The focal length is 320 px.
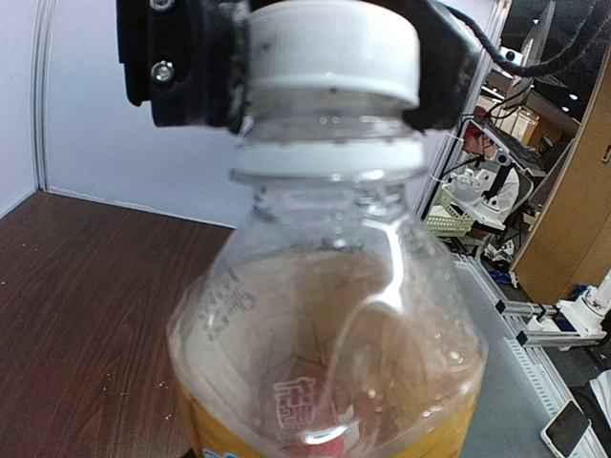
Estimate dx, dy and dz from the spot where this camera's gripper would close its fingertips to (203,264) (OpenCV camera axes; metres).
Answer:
(-0.209, -0.004, 0.489)

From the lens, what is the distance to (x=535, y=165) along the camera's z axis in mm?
649

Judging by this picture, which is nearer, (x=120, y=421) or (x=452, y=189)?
(x=120, y=421)

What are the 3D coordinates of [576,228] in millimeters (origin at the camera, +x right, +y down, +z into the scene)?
(2120, -83, 1997)

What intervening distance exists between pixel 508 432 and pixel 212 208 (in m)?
0.766

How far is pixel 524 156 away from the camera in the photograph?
631mm

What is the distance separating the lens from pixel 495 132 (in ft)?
2.019

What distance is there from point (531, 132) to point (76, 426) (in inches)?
165.31

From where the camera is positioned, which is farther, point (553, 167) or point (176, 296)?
point (553, 167)

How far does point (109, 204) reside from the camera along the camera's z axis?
0.658 m

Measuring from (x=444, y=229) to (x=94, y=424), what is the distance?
1045mm

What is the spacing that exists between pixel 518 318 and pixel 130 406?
2.784ft

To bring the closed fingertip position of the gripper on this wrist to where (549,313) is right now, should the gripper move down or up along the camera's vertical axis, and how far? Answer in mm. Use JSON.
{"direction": "down", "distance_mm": 159}

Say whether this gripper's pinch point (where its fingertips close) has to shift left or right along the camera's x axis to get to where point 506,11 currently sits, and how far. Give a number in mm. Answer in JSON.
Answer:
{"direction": "right", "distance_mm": 442}

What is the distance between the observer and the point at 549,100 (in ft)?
10.400

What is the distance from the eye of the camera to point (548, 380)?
519 millimetres

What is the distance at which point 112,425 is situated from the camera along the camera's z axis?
27.8 centimetres

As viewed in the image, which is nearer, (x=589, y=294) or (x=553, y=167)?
(x=589, y=294)

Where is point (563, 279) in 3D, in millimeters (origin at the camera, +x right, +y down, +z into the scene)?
(2013, 324, 2034)

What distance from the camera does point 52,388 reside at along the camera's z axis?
0.911 ft

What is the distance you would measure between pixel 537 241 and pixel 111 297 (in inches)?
122.68

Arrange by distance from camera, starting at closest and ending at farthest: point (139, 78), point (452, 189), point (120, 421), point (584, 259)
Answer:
1. point (139, 78)
2. point (120, 421)
3. point (452, 189)
4. point (584, 259)

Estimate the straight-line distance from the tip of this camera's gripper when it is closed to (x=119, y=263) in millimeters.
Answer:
547

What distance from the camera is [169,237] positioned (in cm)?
62.2

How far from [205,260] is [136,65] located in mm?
533

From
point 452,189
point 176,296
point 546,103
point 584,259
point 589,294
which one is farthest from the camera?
point 546,103

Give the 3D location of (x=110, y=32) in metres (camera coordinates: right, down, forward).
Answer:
(-0.447, -0.453, 0.507)
